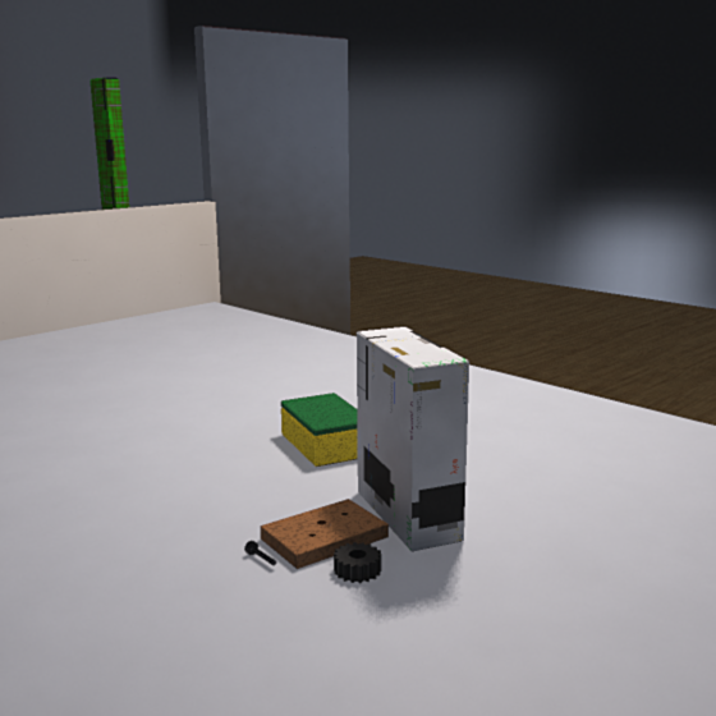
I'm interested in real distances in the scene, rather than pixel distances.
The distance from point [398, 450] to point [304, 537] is 8.6 centimeters.
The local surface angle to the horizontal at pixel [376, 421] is 90°.
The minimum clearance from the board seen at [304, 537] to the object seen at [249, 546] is 1.0 centimeters.
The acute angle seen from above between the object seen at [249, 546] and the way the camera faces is 40°.
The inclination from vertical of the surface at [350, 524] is 90°.
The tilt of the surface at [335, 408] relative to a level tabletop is 0°.
